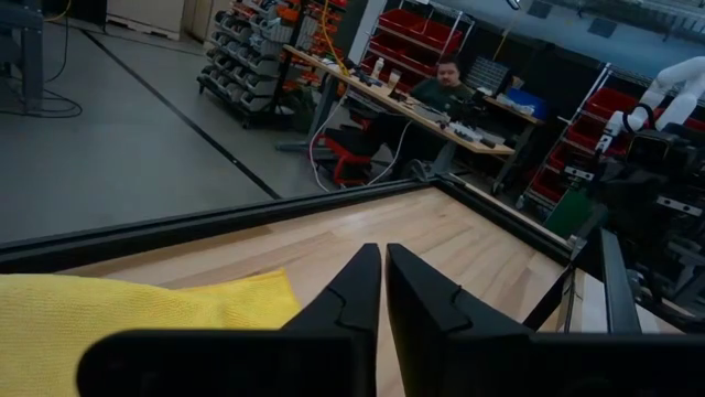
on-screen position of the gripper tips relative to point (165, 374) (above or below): above
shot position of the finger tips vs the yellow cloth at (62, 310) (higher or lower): higher
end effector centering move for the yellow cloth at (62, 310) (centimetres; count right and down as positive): [-18.2, 7.5]
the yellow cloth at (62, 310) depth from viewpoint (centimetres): 20.7
